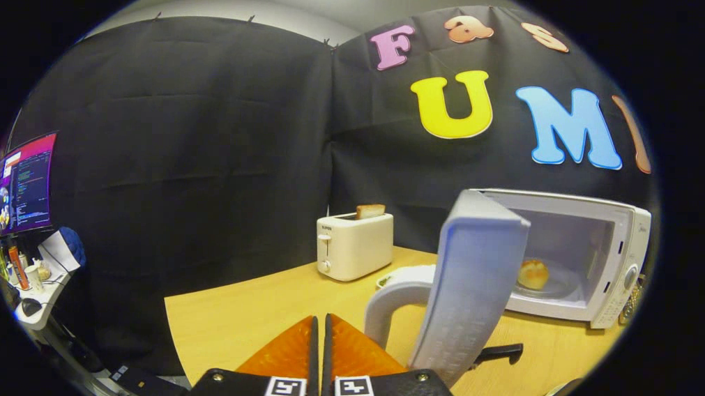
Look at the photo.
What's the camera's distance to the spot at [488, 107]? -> The camera sees the spot at [488, 107] at a depth of 589 mm.
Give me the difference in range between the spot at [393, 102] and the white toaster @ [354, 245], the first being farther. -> Compared with the white toaster @ [354, 245], the spot at [393, 102] is farther from the lens by 340 mm.
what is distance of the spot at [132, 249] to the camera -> Measured from the camera, the spot at [132, 249] is 468 mm away.
